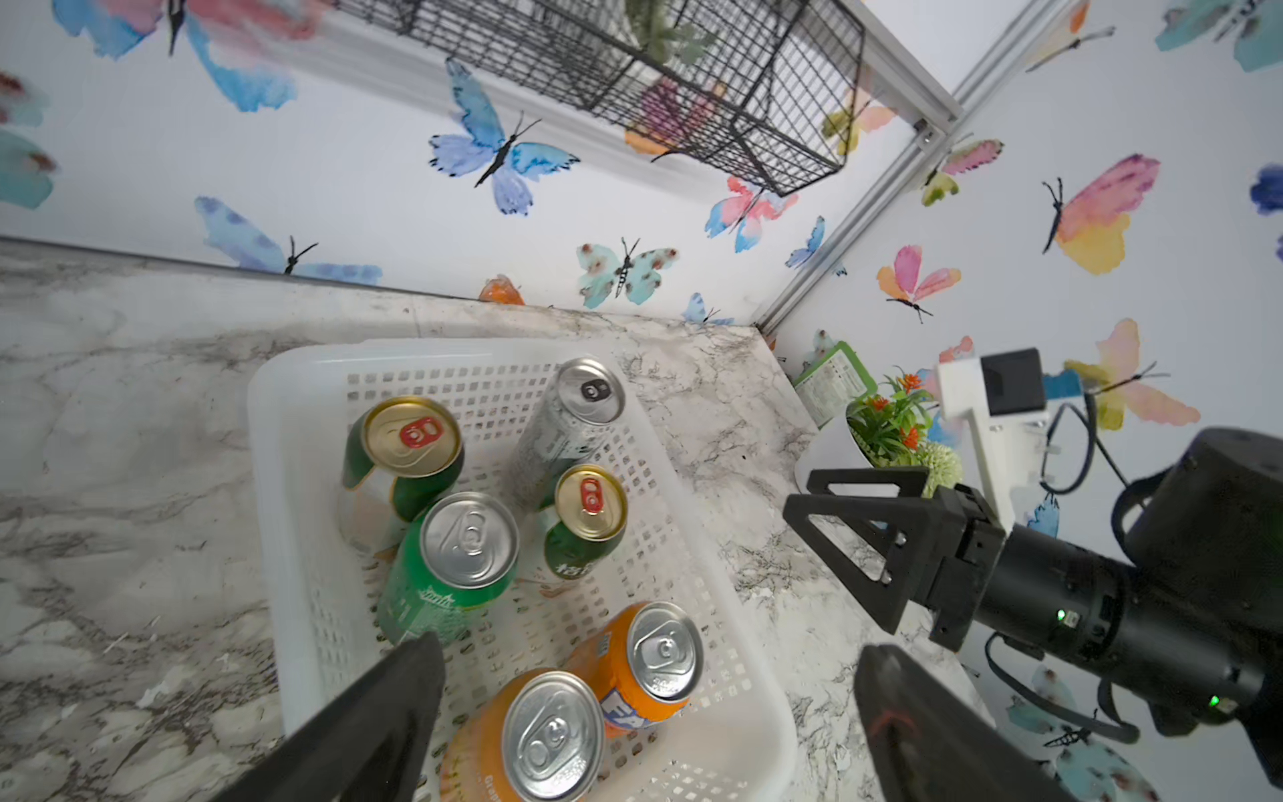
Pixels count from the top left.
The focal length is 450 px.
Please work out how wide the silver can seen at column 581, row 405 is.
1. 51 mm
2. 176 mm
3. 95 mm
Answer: 1
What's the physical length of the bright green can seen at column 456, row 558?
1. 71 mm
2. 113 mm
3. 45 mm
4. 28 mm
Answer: 2
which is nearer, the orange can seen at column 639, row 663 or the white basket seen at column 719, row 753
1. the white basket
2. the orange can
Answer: 2
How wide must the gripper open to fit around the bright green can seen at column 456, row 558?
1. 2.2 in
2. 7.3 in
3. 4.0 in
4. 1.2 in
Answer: 1
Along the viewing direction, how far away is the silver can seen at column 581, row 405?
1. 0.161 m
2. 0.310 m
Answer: 2
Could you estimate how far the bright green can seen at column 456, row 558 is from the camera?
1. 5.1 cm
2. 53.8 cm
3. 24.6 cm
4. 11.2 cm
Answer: 3
